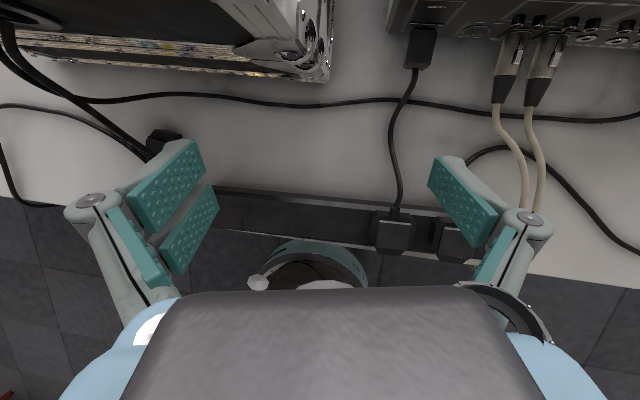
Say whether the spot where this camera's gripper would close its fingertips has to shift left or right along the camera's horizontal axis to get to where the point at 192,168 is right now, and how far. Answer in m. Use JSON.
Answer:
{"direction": "left", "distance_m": 0.061}

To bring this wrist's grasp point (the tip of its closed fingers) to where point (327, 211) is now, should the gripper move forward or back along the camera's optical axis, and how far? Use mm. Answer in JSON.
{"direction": "forward", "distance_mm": 166}

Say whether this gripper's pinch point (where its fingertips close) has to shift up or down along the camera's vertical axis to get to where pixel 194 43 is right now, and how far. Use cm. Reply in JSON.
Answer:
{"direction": "up", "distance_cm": 10.2}

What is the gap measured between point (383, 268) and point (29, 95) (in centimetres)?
117.7

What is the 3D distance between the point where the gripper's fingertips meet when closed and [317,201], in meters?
0.168

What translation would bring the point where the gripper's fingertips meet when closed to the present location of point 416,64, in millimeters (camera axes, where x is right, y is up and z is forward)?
(92, 115, 98)

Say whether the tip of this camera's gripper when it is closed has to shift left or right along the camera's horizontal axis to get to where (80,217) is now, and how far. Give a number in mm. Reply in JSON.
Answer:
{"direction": "left", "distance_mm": 71}

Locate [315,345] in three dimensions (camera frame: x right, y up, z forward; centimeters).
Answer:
(0.0, -1.2, 1.9)

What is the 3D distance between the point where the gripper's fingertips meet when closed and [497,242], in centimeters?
8.4

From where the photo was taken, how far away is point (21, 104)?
345mm

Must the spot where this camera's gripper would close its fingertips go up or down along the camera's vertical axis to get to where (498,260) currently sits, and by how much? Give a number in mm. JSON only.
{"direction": "down", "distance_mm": 32}

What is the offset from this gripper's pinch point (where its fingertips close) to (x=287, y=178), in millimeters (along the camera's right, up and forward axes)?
(-44, 15, 193)

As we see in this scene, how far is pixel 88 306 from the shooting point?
1.520 meters

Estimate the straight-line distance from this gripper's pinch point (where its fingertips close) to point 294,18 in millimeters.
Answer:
89

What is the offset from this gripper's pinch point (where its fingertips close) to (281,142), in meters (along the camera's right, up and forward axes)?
(-0.050, 0.060, 0.180)

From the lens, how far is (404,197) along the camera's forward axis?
12.17 inches

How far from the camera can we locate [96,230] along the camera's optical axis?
0.072 meters

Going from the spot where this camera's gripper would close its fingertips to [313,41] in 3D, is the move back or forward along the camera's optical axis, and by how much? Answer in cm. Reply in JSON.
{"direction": "forward", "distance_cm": 3.6}

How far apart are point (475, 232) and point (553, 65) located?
224 millimetres

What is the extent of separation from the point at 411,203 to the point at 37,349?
2776 mm
